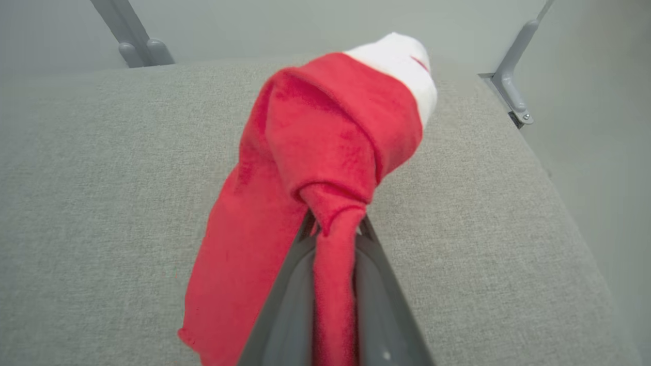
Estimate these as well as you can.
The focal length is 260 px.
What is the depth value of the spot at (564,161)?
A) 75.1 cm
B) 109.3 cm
A
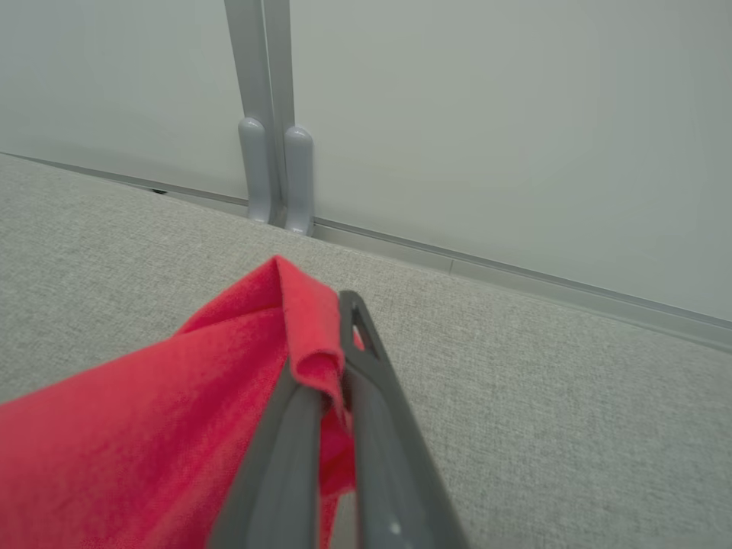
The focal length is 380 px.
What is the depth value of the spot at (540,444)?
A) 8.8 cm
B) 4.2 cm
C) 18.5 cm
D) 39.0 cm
C
